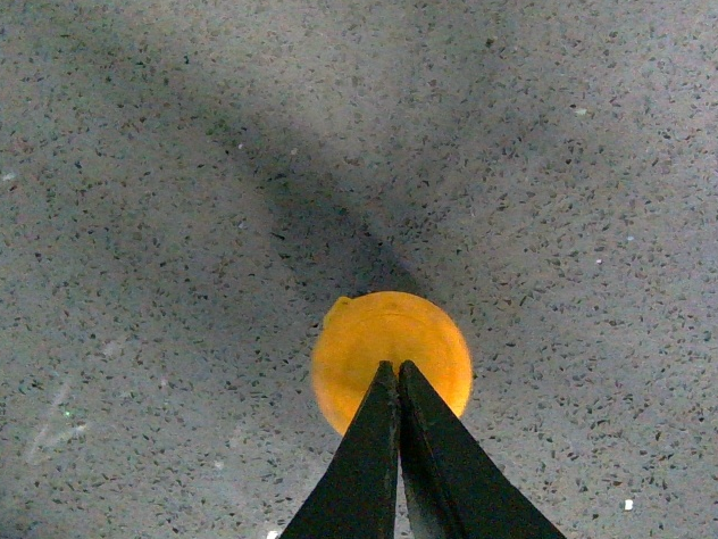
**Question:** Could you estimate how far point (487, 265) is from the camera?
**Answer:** I'd estimate 179 millimeters.

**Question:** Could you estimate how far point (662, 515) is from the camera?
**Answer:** I'd estimate 170 millimeters.

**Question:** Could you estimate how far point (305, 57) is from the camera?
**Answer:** I'd estimate 188 millimeters.

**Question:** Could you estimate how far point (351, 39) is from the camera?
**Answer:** I'd estimate 188 millimeters.

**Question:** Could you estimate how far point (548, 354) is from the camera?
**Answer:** I'd estimate 176 millimeters.

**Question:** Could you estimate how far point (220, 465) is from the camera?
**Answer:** I'd estimate 178 millimeters.

